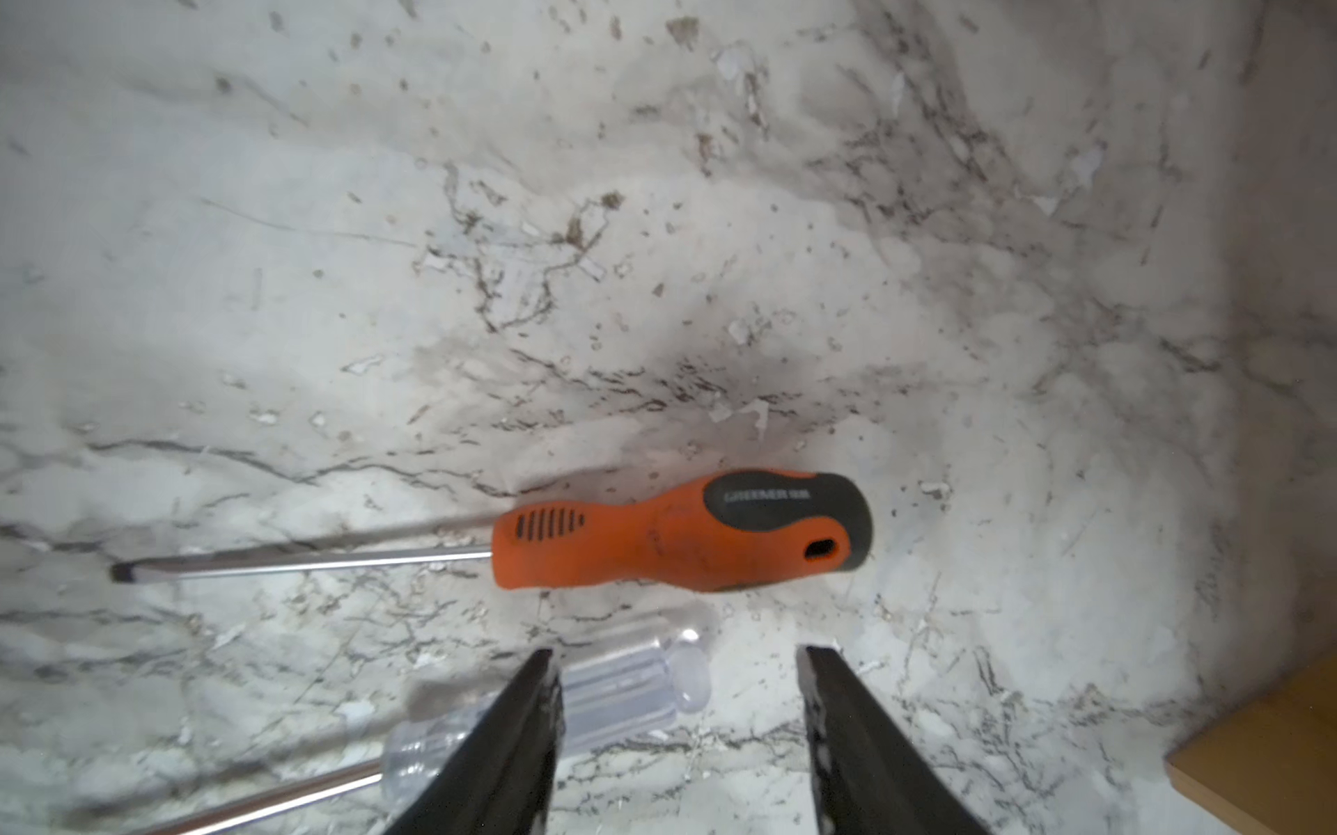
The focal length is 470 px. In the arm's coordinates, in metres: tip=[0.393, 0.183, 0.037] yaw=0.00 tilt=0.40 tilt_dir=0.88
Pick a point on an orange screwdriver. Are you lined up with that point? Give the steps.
Orange screwdriver: pixel (652, 530)
Going straight down, the gripper lands at: (646, 609)
Error right in the picture ~ -0.003 m
Error up in the picture ~ 0.027 m
Picture right, in the arm's axes = (cos(yaw), sin(yaw)) = (cos(0.00), sin(0.00)) = (1.000, 0.000)
Picture up, in the arm's axes = (-sin(yaw), cos(yaw)) = (0.000, 1.000)
Move = error right * picture right + error up * picture up = -0.003 * (1.000, 0.000) + 0.027 * (0.000, 1.000) = (-0.003, 0.027) m
Goal = tip + move = (0.393, 0.183) + (-0.003, 0.027) = (0.390, 0.210) m
Distance to move = sqrt((-0.003)**2 + 0.027**2) = 0.027 m
Lined up (within 0.02 m)? 0.027 >= 0.02, so no
